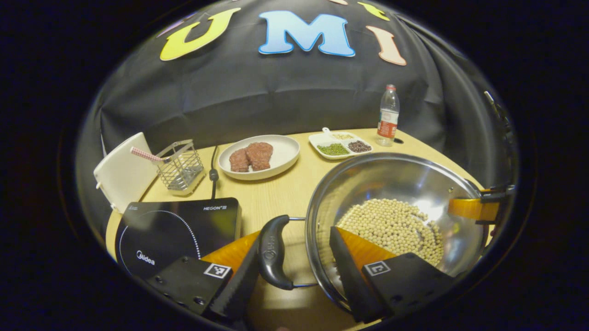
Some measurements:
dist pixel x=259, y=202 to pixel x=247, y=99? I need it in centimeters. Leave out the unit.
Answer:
38.9
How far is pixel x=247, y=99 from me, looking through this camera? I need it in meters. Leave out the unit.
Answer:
0.431
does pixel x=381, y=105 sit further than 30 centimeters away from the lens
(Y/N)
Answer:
Y
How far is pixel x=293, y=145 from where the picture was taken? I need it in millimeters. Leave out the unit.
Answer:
406
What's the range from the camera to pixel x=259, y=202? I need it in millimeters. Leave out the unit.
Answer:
255
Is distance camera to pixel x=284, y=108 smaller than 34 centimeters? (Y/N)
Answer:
N
